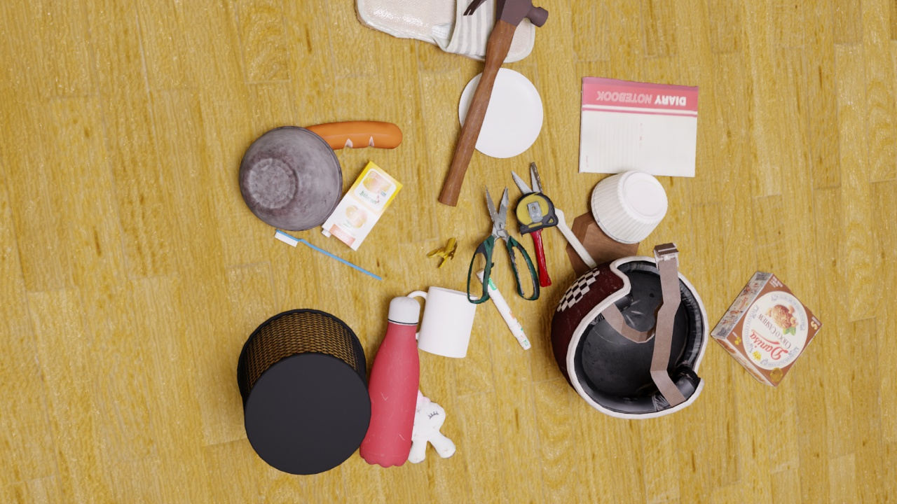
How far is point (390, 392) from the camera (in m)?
0.883
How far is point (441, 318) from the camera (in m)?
0.918
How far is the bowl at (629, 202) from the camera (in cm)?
99.9
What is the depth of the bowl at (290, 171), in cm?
85.7
